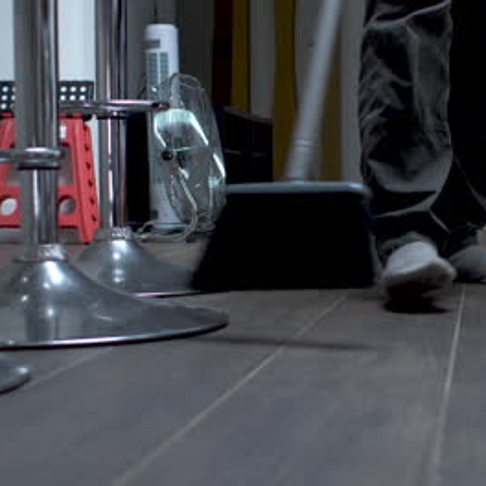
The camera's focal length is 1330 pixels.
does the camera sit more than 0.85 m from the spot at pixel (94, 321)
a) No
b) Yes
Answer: b
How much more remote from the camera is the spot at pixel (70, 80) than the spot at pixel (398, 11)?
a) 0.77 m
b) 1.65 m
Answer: b
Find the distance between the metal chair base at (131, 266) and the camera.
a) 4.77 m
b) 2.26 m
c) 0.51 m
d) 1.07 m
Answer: b
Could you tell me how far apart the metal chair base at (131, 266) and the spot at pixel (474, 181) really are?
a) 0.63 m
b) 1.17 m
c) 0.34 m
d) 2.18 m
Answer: a
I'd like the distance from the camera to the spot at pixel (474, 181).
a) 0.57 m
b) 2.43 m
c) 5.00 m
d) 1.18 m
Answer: b
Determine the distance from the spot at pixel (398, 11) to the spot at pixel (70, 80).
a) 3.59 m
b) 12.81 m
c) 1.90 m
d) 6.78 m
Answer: c
